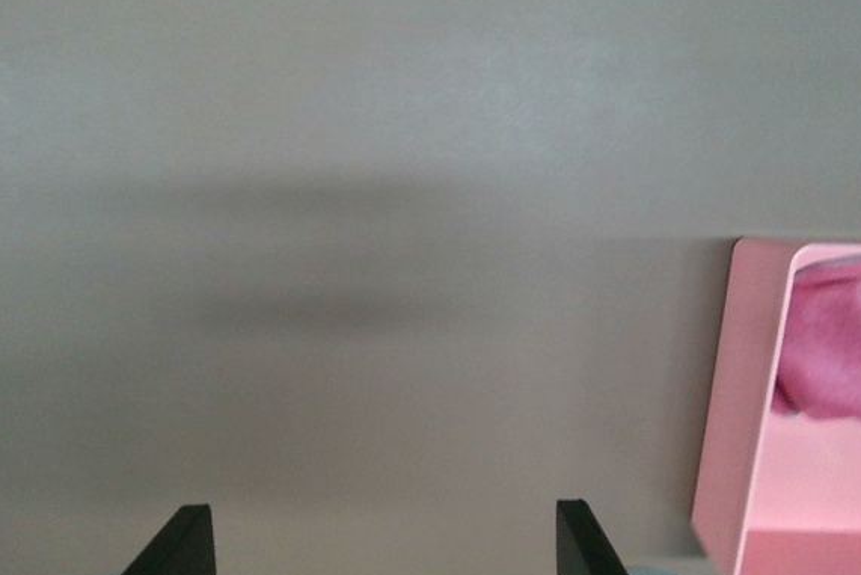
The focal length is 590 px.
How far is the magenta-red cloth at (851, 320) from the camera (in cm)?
52.1
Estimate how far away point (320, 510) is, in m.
0.588
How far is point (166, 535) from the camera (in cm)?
13.1
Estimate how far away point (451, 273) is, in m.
0.528
